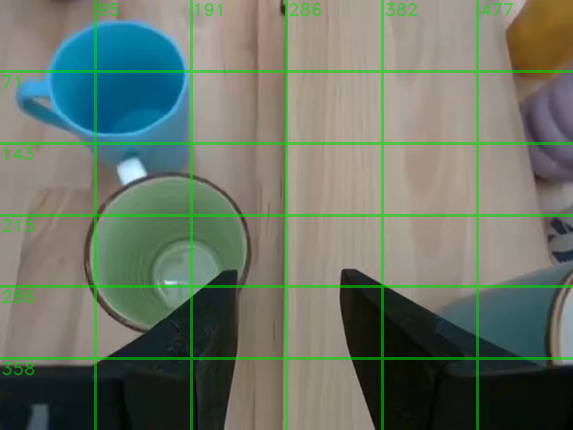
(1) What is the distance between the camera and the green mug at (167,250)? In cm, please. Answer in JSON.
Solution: {"answer_cm": 28.5}
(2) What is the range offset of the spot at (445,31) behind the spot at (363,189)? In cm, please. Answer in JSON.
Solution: {"answer_cm": 5.7}
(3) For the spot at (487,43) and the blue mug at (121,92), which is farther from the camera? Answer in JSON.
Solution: {"answer": "spot at (487,43)"}
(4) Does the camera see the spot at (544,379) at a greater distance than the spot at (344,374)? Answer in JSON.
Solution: {"answer": false}
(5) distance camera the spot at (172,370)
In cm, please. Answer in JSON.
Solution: {"answer_cm": 5.4}
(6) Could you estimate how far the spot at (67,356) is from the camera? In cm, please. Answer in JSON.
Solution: {"answer_cm": 27.1}
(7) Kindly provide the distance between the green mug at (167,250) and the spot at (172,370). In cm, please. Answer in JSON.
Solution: {"answer_cm": 24.2}
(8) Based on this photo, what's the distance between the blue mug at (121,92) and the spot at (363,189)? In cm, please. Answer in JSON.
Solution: {"answer_cm": 20.4}
